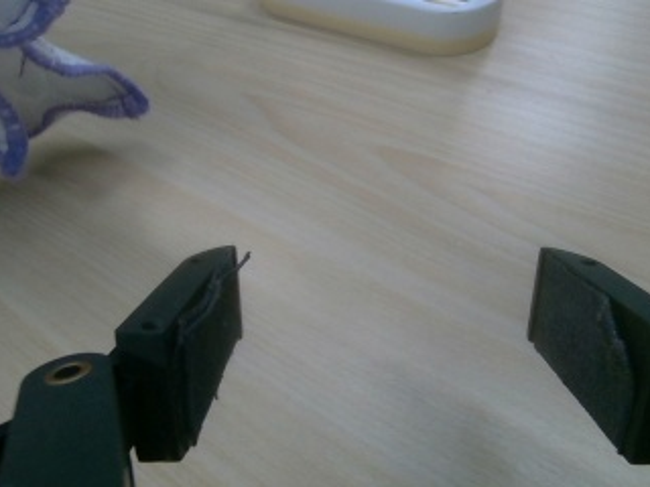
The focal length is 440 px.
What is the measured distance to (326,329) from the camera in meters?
0.156

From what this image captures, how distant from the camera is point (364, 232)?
0.590 feet

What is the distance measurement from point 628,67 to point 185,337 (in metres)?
0.261

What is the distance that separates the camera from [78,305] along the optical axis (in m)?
0.174

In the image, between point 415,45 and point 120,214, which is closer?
point 120,214

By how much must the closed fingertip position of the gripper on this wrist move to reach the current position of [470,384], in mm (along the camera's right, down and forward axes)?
(33, 39, 27)

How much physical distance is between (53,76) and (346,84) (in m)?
0.137

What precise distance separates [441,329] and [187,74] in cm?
21.1

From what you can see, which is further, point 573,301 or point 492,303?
point 492,303

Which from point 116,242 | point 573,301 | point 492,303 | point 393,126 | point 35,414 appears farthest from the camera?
point 393,126

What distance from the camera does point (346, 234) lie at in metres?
0.180

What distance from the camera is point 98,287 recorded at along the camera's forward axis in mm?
178

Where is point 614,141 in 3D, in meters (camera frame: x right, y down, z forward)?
(0.132, -0.047, 0.194)

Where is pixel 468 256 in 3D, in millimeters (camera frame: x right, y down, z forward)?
(55, 5, 167)

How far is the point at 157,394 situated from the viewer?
6.7cm

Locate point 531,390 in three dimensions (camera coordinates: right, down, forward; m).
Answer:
(0.065, 0.046, 0.135)

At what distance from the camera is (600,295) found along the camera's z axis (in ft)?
0.248

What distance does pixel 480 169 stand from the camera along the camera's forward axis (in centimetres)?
19.3

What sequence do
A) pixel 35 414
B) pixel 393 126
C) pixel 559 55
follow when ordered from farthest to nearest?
pixel 559 55, pixel 393 126, pixel 35 414

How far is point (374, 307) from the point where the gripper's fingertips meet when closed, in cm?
5.0

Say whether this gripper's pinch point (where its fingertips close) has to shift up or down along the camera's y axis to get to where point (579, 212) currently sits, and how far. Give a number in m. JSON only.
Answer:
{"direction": "up", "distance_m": 0.019}

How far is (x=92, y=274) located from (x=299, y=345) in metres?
0.093

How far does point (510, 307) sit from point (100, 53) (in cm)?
28.8

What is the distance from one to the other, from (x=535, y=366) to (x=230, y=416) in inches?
3.91

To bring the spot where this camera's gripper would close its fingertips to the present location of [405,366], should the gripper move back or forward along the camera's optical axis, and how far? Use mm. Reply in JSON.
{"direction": "forward", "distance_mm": 33}

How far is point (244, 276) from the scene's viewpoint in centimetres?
17.4

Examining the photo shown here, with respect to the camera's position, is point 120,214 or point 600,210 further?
point 120,214
